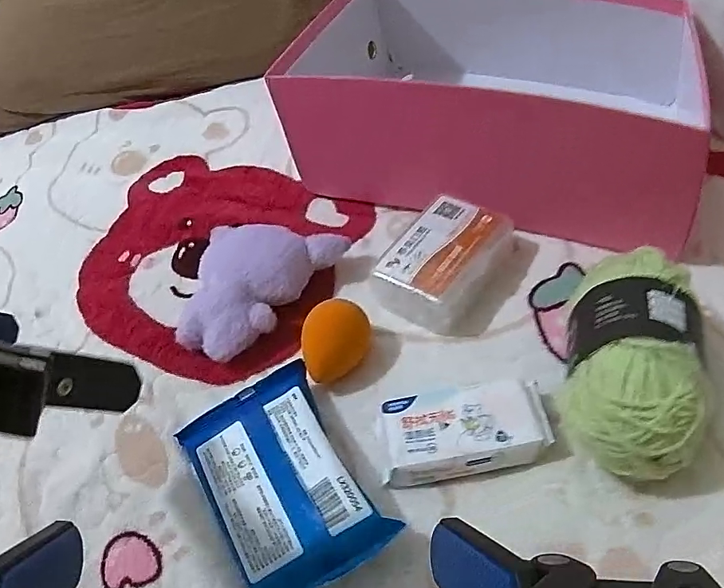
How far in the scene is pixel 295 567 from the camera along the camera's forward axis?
0.762ft

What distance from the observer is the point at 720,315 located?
316mm

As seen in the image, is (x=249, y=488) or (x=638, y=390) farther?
(x=249, y=488)

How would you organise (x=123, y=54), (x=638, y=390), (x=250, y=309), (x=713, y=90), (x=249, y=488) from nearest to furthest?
1. (x=638, y=390)
2. (x=249, y=488)
3. (x=250, y=309)
4. (x=713, y=90)
5. (x=123, y=54)

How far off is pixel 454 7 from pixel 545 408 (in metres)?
0.373

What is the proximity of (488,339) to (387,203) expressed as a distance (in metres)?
0.141

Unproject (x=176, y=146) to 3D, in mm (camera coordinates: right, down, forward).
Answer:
(-171, -147, 538)

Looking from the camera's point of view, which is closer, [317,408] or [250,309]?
[317,408]

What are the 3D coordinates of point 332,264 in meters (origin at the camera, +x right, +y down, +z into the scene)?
(-0.020, -0.020, 0.394)

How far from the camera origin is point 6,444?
1.027 ft

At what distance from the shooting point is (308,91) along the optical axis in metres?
0.376

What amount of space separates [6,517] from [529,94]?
0.387 m

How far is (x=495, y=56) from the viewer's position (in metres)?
0.515

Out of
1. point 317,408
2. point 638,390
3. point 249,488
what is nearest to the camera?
point 638,390

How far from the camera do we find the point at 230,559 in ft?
0.825

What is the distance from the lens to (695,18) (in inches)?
16.14

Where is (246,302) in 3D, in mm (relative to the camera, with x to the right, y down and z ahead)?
(-68, 5, 347)

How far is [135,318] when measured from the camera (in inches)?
14.93

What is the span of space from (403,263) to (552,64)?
0.942 feet

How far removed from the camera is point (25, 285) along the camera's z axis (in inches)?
17.23

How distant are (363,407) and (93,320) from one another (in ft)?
0.677

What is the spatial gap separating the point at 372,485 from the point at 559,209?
0.218 m

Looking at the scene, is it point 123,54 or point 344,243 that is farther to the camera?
point 123,54
